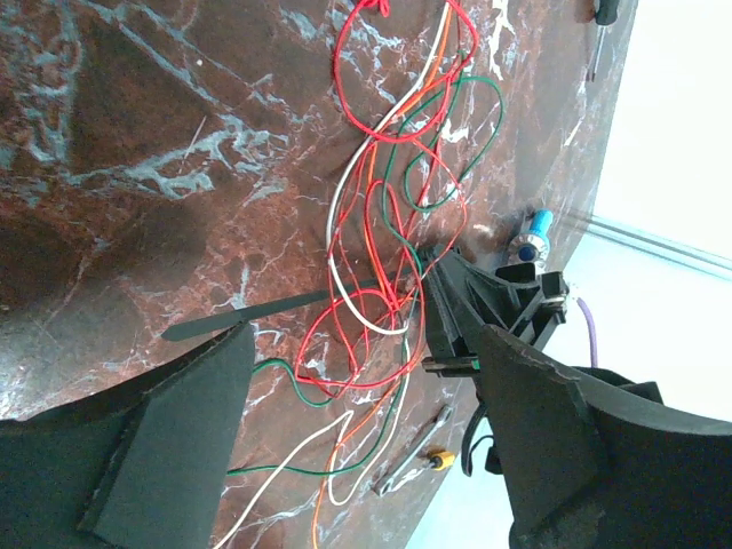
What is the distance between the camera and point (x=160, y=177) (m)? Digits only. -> 0.135
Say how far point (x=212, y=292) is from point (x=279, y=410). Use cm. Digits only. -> 9.8
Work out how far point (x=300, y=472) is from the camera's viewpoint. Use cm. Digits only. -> 29.0
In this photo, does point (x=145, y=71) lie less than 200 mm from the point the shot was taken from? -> yes
